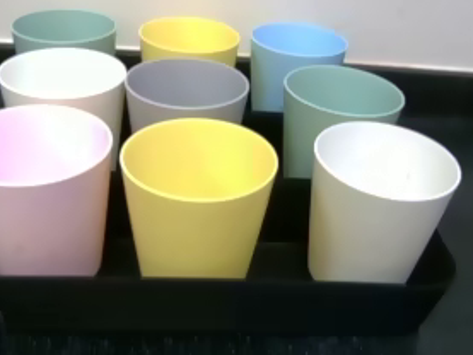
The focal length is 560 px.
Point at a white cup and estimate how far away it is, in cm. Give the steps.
Location: (386, 173)
Opposite edges: (380, 280), (389, 125)
Span in the image = √((389 − 380)² + (280 − 125)²) = 155 px
True span ≈ 8.4 cm
Depth = focal length × true span ÷ span in the image = 560 × 8.4 ÷ 155 = 30.3 cm
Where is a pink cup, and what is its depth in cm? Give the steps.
Location: (26, 152)
Opposite edges: (26, 274), (30, 107)
Span in the image = √((30 − 26)² + (274 − 107)²) = 167 px
True span ≈ 8.5 cm
Depth = focal length × true span ÷ span in the image = 560 × 8.5 ÷ 167 = 28.5 cm
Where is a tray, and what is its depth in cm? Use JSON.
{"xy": [280, 304], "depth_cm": 27.3}
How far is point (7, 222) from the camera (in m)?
0.24
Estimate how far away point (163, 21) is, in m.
0.42
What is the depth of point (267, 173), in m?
0.27
